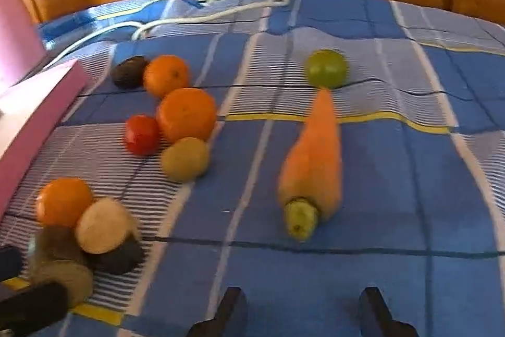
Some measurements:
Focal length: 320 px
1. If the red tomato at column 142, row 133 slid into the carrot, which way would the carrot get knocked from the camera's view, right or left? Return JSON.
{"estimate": "right"}
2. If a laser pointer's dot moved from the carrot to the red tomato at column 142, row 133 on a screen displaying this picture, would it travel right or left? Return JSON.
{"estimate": "left"}
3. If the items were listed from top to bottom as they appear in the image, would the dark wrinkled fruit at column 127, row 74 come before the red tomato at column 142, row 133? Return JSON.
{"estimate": "yes"}
